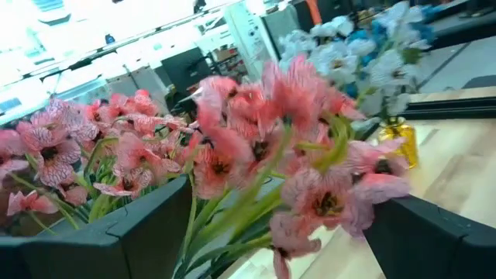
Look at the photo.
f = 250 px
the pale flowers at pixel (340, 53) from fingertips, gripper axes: right 7 centimetres; up 5 centimetres; forward 15 centimetres
